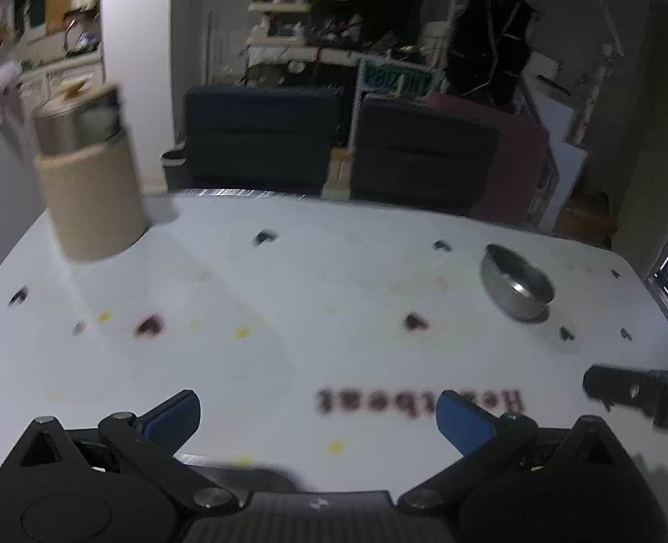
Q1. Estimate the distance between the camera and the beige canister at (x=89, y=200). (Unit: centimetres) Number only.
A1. 35

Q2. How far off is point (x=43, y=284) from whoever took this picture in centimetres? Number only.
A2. 36

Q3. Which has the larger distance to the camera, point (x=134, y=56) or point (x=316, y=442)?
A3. point (x=134, y=56)

